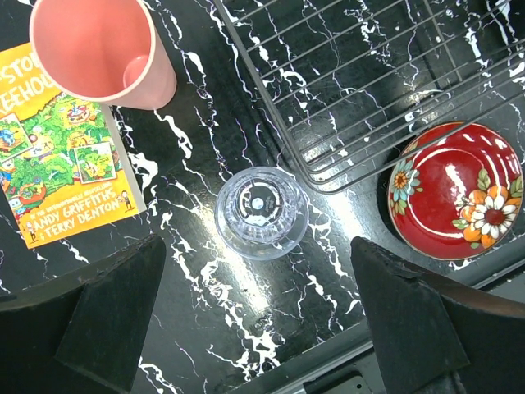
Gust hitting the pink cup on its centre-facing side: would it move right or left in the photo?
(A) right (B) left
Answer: B
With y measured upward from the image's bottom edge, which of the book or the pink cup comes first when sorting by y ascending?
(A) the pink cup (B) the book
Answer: B
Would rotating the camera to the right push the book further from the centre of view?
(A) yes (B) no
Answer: A
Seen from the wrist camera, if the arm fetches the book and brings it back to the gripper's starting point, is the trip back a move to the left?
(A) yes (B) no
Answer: B
